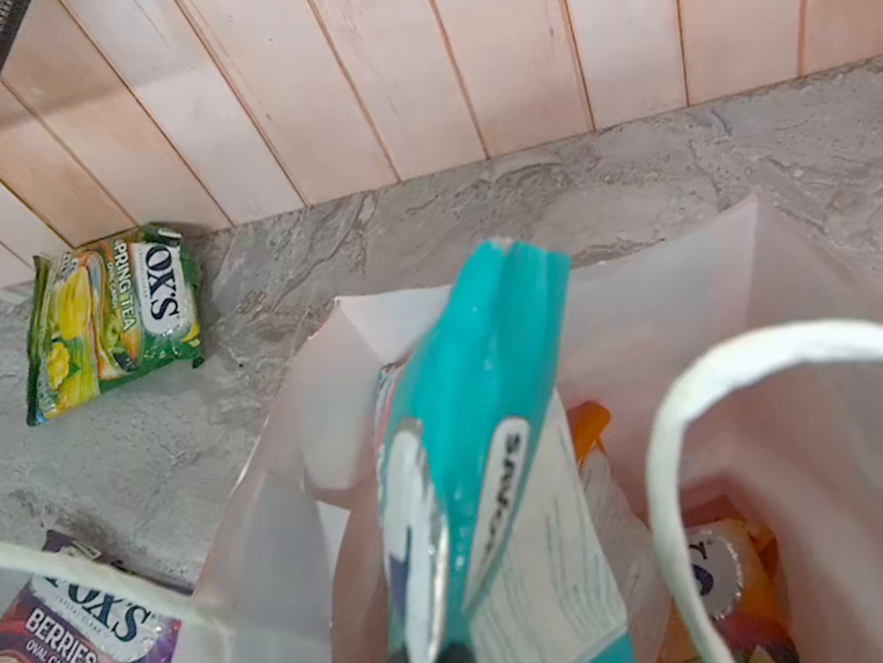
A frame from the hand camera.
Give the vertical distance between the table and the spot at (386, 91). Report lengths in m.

0.081

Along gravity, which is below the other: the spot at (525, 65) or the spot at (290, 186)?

spot at (290, 186)

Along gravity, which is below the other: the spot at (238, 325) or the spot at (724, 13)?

spot at (238, 325)

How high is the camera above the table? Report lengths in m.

0.426

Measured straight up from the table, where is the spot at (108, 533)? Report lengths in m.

0.000

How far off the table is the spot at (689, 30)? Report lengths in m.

0.060

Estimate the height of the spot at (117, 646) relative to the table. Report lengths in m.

0.026

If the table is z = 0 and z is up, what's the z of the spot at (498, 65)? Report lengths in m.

0.075

